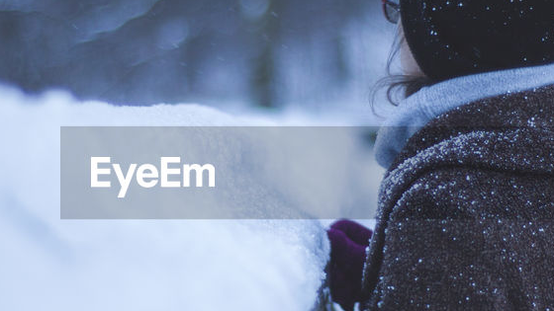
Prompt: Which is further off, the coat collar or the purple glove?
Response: The more distant is the purple glove.

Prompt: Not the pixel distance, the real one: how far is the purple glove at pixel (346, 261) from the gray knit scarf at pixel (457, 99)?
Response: Roughly 29.6 centimeters in a straight line.

